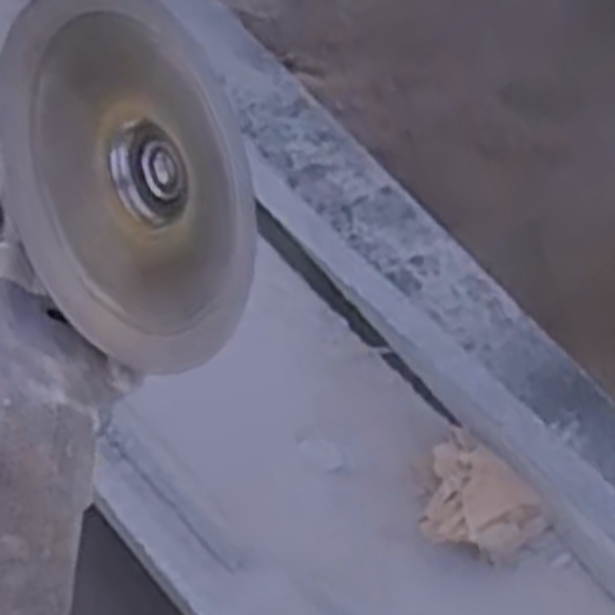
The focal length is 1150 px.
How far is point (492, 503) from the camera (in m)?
0.519
